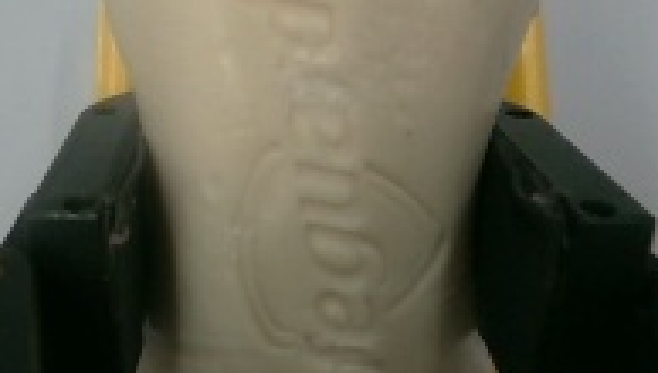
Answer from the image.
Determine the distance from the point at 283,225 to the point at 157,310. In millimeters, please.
19 millimeters

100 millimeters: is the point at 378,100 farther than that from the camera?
No

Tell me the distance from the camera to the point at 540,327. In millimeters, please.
73 millimeters

